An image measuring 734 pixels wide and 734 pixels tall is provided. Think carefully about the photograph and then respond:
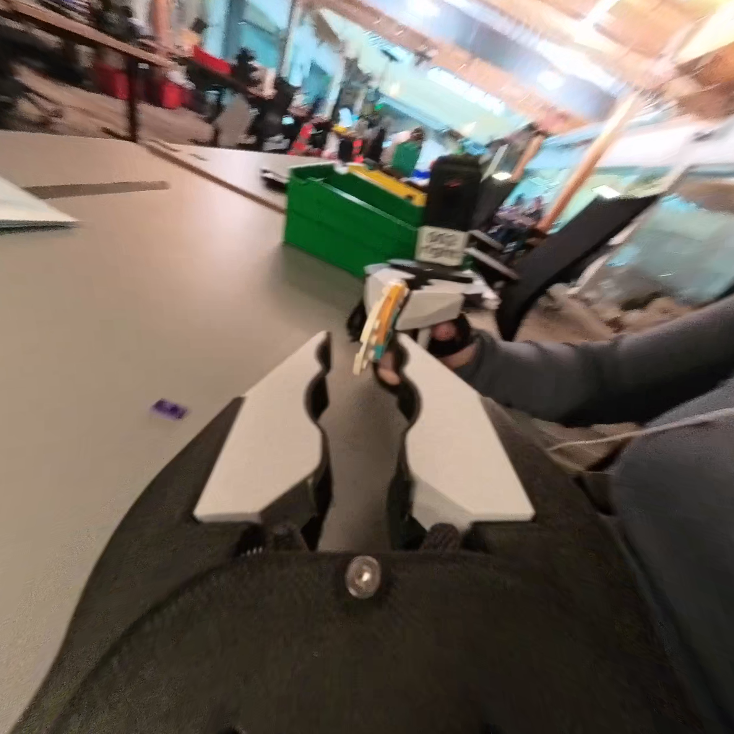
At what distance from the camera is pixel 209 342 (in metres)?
0.25

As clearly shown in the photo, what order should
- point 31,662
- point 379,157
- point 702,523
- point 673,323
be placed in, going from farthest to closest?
point 379,157, point 673,323, point 702,523, point 31,662

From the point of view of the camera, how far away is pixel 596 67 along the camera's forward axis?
4167 mm

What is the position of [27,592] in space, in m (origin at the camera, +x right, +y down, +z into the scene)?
(-0.126, 0.083, 0.114)

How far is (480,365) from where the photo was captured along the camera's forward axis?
30.0 centimetres

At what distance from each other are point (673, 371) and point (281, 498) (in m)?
0.41

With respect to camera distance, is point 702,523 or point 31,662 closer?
point 31,662

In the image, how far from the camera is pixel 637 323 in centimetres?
413.4

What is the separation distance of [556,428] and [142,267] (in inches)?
18.80

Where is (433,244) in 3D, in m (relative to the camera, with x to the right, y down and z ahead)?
(0.059, -0.108, 0.272)

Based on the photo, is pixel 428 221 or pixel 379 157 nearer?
pixel 428 221

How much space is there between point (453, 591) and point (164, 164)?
738 mm

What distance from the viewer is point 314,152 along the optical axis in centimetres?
470.3

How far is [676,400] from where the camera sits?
315mm

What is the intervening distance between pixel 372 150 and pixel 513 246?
2400 millimetres

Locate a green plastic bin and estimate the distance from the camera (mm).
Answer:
(349,222), 438 mm

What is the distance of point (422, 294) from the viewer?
0.542 feet

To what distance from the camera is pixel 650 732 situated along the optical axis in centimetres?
3.6
